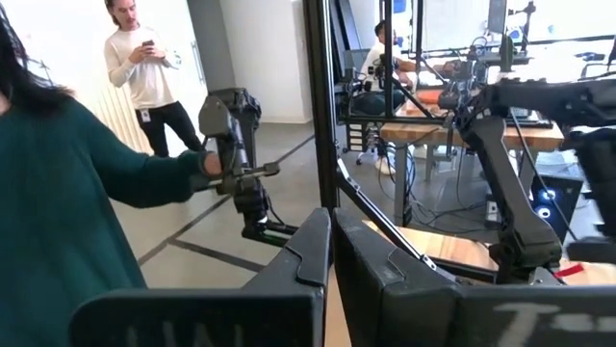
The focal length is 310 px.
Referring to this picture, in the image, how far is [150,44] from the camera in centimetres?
264.0

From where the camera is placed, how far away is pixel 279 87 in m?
4.83

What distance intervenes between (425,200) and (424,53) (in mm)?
1342

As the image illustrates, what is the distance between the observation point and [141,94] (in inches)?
112.59

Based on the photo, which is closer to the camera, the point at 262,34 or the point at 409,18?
the point at 409,18

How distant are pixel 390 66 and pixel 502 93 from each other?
1410 mm

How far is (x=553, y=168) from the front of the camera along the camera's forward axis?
201.5 cm

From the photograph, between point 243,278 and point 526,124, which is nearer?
point 526,124

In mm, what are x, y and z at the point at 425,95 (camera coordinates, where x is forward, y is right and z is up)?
(2150, 829, 528)

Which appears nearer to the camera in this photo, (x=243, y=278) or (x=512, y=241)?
(x=512, y=241)

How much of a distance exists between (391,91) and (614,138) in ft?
5.16

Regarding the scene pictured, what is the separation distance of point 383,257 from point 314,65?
1.767 feet

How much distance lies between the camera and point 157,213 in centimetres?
302.6

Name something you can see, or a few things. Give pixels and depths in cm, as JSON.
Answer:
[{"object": "person", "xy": [145, 81], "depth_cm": 281.8}]

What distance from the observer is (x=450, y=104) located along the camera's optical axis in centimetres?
158.2

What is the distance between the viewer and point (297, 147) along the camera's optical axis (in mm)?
4335

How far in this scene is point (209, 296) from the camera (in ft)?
0.12

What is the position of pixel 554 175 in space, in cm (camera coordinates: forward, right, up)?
(189.2, 152.1, -1.8)
